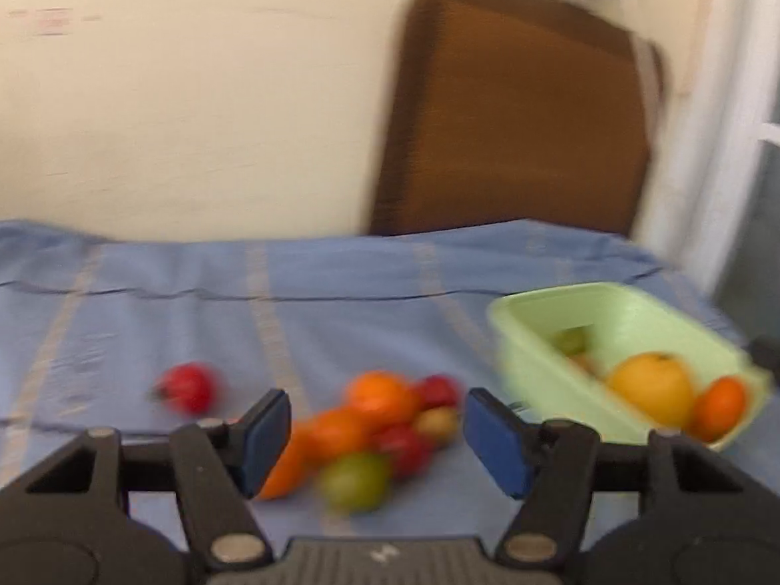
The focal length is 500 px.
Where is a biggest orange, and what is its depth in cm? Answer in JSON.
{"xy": [384, 398], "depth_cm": 25.2}
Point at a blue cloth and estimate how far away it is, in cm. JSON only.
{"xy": [51, 332], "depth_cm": 28.2}
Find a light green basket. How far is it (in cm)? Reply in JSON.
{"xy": [629, 324], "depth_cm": 38.1}
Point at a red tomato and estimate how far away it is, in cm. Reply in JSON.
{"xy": [406, 450], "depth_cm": 23.1}
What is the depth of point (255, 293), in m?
0.394
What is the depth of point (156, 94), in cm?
39.0
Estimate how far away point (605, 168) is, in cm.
55.9
